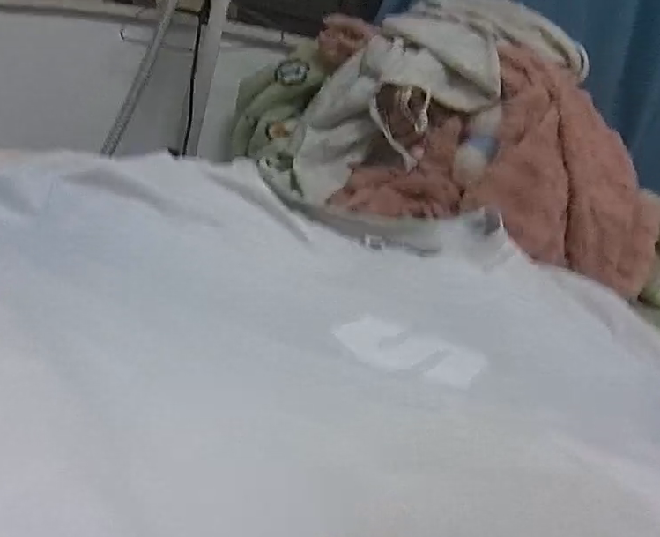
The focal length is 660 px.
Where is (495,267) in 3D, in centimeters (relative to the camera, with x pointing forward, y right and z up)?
(56.9, 14.6, 0.5)

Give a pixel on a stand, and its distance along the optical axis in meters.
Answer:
(214,54), 1.259 meters

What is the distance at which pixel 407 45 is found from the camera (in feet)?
3.95

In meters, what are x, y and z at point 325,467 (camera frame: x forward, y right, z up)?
(0.256, -0.001, -0.080)

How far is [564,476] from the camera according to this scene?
31.0 centimetres

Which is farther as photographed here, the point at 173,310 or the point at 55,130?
the point at 55,130

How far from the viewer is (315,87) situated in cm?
131.7

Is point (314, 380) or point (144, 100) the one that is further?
point (144, 100)

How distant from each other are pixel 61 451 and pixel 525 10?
139.2cm

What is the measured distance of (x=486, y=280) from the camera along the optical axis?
55.6cm

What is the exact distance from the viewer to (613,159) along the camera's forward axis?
121.2 cm

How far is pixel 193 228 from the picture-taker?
1.465ft

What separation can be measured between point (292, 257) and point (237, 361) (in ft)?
0.54

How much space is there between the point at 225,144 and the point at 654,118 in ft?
3.87

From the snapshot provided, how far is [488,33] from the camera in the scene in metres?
1.25

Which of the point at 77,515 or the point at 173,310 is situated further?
the point at 173,310

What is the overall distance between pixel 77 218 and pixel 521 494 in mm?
313

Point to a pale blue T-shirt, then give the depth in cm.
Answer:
(194, 412), 26.5 cm

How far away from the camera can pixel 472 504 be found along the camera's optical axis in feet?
0.85
